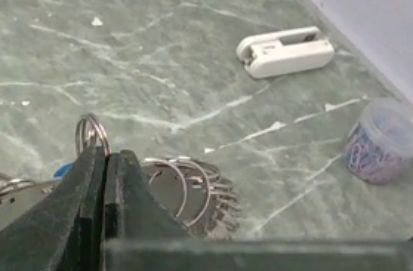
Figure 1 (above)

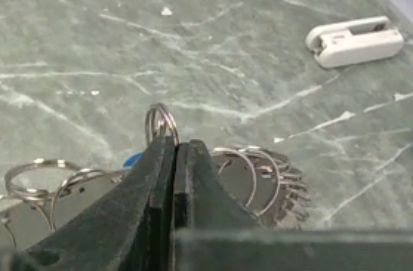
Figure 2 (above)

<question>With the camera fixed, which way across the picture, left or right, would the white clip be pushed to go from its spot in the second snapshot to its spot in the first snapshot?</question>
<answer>Left</answer>
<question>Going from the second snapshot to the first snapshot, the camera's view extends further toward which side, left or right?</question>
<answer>Right</answer>
